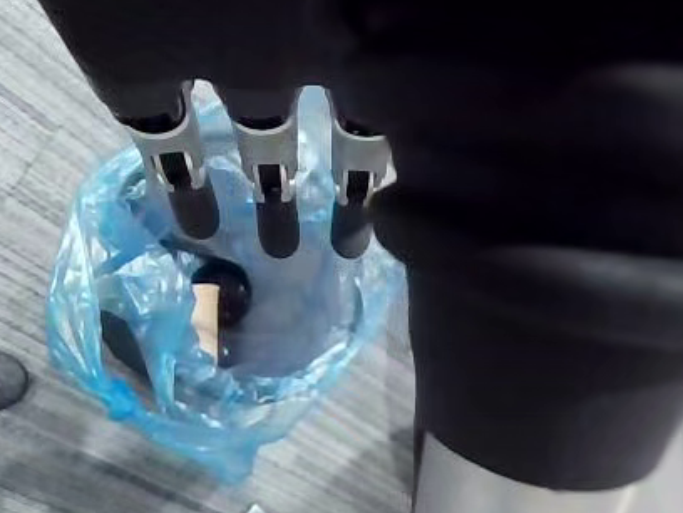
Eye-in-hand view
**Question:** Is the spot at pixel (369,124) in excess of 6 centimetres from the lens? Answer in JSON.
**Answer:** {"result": true}

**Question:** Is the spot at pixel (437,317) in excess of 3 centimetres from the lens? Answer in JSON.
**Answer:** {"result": true}

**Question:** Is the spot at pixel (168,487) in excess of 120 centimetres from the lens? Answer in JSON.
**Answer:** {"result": false}

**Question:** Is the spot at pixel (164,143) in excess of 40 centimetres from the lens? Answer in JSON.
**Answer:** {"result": false}

